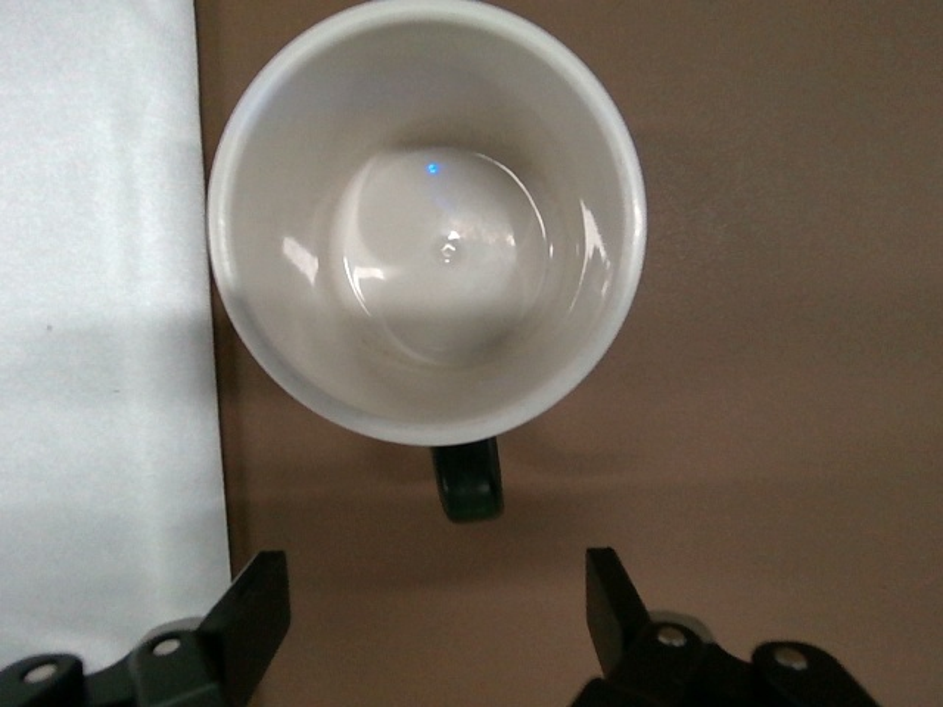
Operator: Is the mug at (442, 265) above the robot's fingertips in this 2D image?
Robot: Yes.
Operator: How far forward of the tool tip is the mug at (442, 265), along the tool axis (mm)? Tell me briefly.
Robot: Roughly 53 mm ahead of the tips.
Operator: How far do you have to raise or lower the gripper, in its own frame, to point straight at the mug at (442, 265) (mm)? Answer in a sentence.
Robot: Go 87 mm up.
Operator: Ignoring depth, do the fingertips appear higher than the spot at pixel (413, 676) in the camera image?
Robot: Yes.
